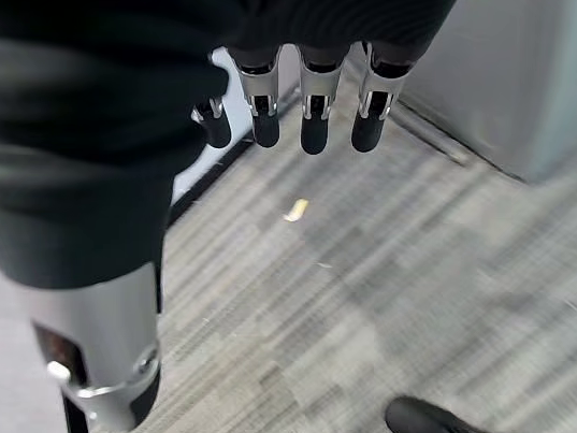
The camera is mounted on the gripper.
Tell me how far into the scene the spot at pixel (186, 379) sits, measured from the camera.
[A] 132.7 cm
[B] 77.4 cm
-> B
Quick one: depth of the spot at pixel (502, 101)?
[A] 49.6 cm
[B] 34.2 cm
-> A
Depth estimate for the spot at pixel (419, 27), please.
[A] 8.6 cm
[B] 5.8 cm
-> A
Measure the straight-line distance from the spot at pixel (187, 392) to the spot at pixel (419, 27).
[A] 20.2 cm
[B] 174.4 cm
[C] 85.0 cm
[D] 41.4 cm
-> C
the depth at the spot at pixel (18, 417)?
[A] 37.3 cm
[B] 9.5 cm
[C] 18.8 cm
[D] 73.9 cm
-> D
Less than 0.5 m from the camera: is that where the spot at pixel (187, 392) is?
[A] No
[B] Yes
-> A
